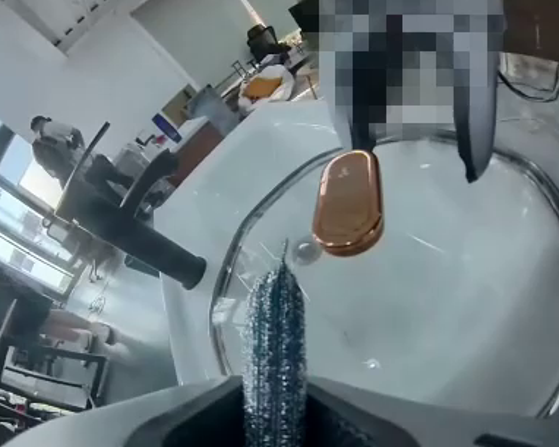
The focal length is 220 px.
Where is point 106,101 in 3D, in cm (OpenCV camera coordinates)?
(-242.9, -187.0, 250.8)

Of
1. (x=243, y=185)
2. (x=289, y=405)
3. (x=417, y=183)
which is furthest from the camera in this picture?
(x=243, y=185)

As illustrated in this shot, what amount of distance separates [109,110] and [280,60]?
8.716 feet

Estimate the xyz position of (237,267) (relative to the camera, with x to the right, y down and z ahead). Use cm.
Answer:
(-4.5, 4.7, 23.1)

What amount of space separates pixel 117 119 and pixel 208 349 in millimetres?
3802

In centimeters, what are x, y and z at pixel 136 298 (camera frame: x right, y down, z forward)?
(-114.1, 56.7, 146.8)

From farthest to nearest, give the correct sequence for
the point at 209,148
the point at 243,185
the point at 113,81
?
the point at 113,81, the point at 209,148, the point at 243,185

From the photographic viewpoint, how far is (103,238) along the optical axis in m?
0.184

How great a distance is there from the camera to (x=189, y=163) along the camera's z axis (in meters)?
1.151

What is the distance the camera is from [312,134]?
355 millimetres

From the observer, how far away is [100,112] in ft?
8.221

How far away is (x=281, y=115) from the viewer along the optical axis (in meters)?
0.462

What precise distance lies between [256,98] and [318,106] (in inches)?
124.64

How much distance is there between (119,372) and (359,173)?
1.754 meters

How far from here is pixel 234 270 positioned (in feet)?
0.754

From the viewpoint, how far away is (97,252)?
2622 mm

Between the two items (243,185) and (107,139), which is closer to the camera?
(243,185)

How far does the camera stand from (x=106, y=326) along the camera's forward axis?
139.9 cm

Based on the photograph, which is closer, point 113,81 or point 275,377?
point 275,377

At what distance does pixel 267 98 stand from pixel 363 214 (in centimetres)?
330.9

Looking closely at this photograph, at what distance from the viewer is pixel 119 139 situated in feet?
9.184

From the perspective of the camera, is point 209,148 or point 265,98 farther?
point 265,98

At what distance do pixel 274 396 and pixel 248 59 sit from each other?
4425 millimetres
